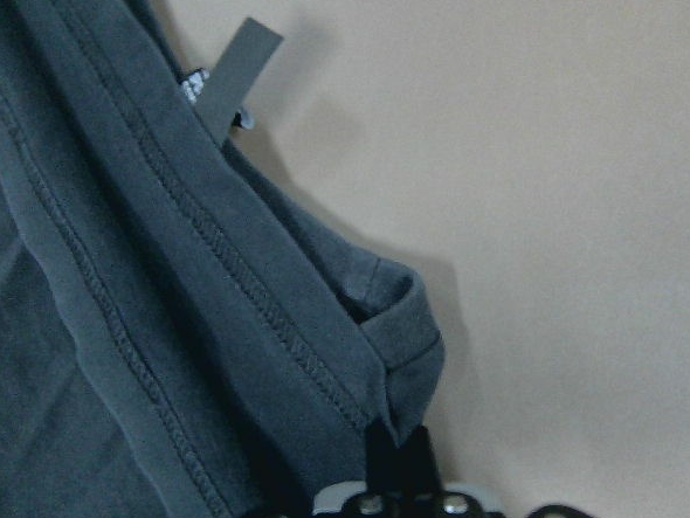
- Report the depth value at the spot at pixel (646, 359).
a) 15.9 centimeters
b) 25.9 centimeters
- a)
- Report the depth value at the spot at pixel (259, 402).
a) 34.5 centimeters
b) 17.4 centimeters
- b)
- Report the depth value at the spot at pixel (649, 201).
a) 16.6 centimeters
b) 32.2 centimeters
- a)
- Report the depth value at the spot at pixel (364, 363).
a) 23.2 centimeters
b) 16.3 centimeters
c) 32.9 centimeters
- b)
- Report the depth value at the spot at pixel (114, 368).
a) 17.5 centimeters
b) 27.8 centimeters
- a)
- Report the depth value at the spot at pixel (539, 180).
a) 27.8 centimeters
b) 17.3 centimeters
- b)
